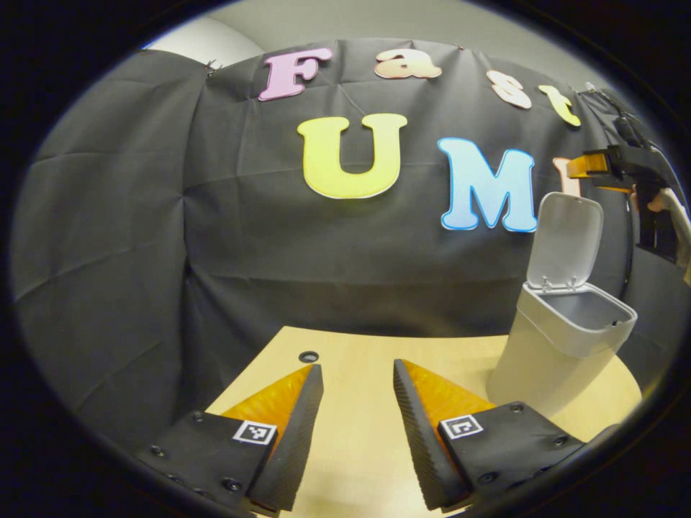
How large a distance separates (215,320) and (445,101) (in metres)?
1.328

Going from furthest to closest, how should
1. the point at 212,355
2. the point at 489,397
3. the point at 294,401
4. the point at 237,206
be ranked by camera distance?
the point at 212,355 → the point at 237,206 → the point at 489,397 → the point at 294,401

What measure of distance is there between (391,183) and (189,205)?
77.7 centimetres

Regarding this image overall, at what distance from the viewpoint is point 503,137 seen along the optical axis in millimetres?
547

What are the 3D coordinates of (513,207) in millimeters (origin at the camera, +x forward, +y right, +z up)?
(598, 554, 196)

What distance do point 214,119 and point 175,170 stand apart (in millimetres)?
294

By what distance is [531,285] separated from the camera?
1.139ft

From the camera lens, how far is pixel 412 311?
0.736m

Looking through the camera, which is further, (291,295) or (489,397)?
(291,295)

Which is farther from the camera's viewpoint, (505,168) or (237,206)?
(237,206)

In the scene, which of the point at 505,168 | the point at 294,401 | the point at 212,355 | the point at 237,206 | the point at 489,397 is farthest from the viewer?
the point at 212,355

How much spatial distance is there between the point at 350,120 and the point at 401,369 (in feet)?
2.509

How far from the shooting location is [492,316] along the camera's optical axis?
2.309 feet

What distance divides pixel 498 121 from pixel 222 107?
1055 millimetres

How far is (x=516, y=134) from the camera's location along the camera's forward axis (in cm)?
53.2

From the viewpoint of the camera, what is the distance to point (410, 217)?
66.1 cm

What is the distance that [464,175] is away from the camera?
601 mm

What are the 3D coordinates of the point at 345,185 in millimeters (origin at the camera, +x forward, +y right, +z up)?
(669, -2, 255)

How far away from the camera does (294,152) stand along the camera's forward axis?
2.175ft

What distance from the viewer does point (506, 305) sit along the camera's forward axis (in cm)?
68.7

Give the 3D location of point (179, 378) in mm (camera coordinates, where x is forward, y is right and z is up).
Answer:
(719, -772, -619)

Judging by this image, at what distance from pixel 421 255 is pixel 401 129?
462 mm

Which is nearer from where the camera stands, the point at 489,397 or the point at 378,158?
the point at 489,397
